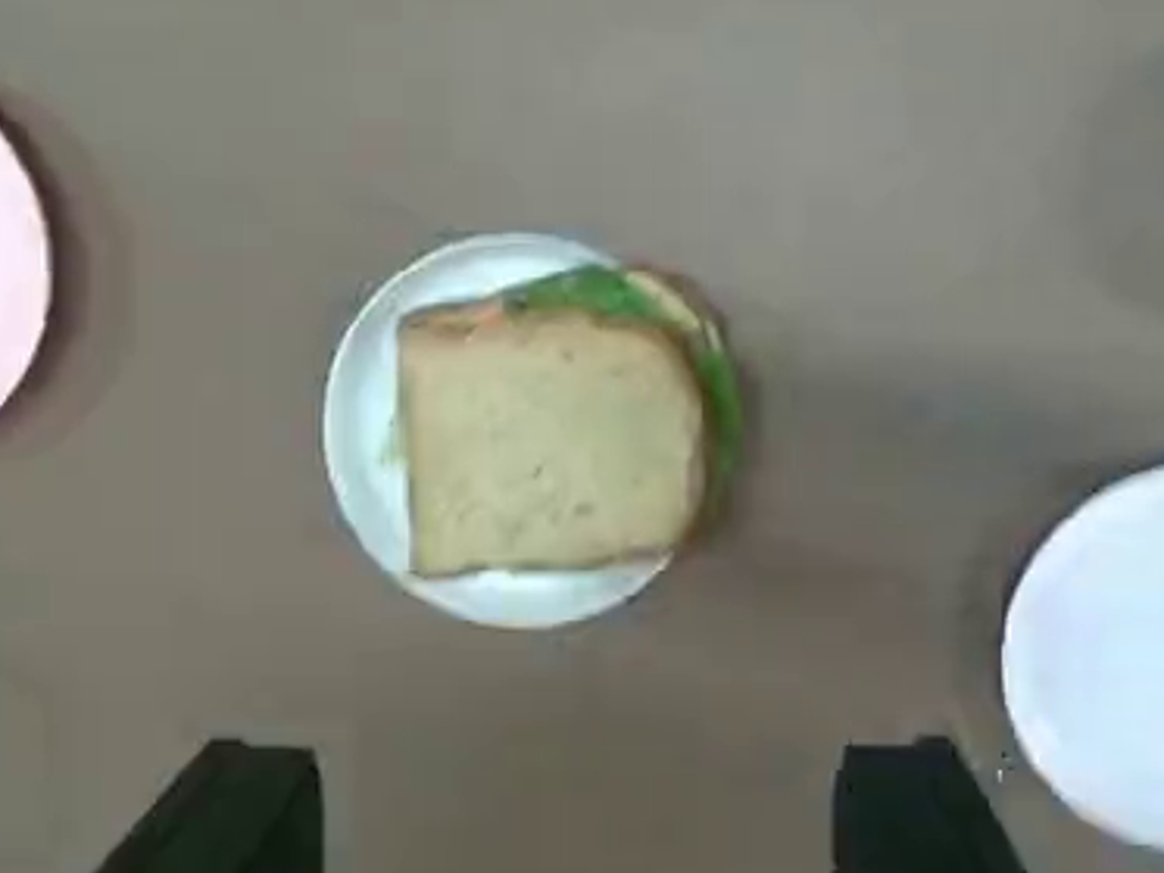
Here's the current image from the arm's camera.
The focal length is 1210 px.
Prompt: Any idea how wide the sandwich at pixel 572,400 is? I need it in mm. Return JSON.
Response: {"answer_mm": 148}

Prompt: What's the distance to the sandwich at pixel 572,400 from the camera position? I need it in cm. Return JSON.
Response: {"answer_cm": 50.1}

